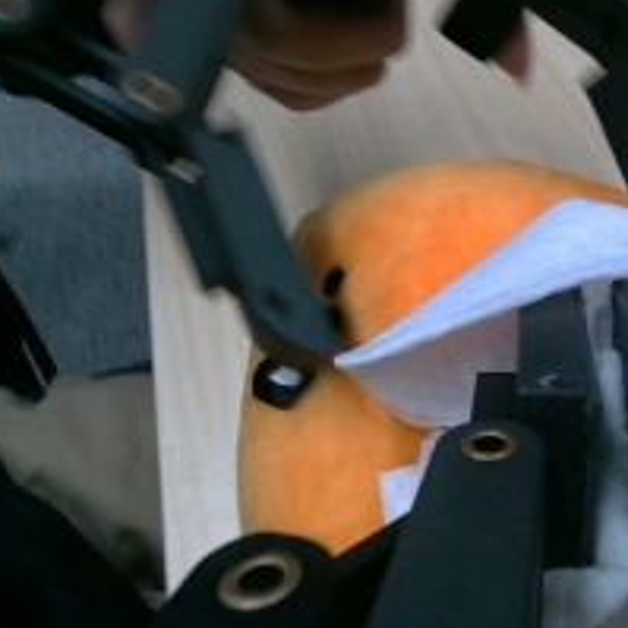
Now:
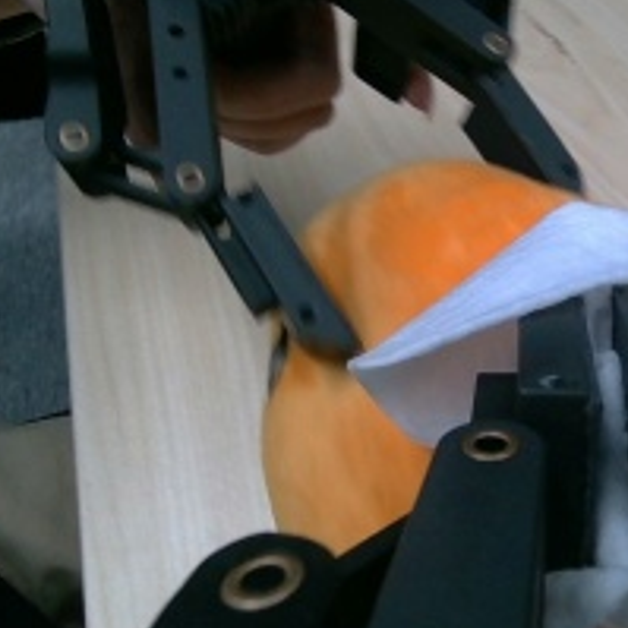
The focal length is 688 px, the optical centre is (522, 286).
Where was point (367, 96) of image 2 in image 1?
[449, 57]
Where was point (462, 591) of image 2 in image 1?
on the gripper
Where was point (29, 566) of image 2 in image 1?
[101, 523]
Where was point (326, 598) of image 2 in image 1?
on the gripper
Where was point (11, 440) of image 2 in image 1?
[86, 394]
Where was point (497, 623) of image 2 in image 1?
on the gripper
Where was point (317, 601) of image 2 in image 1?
on the gripper
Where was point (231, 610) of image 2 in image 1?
on the gripper
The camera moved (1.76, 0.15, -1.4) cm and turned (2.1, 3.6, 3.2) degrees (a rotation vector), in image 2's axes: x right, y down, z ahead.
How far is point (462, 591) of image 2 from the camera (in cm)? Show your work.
Match in image 1: it moves with the camera, so can't triangulate
Estimated depth ≈ 5.2 cm
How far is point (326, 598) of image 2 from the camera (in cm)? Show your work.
Match in image 1: it moves with the camera, so can't triangulate
Estimated depth ≈ 5.4 cm
